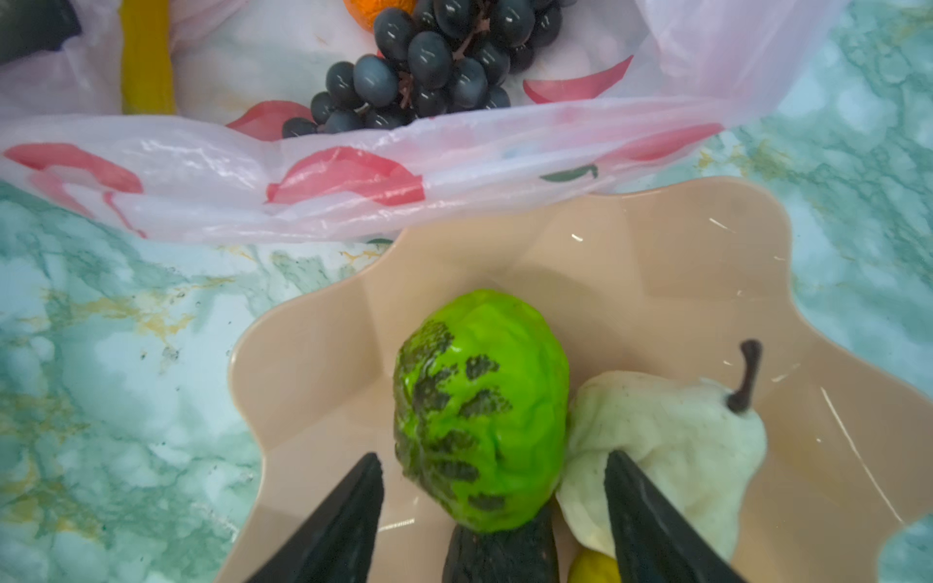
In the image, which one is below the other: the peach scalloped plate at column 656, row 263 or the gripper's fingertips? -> the gripper's fingertips
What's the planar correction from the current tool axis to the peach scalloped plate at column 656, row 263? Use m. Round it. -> 0.07 metres right, 0.03 metres up
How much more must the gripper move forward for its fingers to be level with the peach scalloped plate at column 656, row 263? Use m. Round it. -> approx. 0.07 metres
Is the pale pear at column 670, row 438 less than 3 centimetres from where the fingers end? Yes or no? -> no
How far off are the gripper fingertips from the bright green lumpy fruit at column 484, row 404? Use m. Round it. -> approx. 0.02 metres
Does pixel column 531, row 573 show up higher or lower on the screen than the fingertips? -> lower
